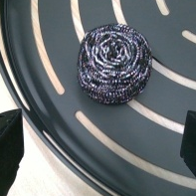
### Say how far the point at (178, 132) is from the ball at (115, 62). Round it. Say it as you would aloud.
Eight centimetres.

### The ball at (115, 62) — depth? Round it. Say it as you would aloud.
Sixteen centimetres.

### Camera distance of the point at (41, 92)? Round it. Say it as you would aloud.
Nineteen centimetres.

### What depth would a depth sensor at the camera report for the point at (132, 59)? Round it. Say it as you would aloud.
Sixteen centimetres.

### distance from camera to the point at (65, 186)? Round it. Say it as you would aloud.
Eighteen centimetres.

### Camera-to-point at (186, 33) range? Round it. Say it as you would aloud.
Twenty centimetres.

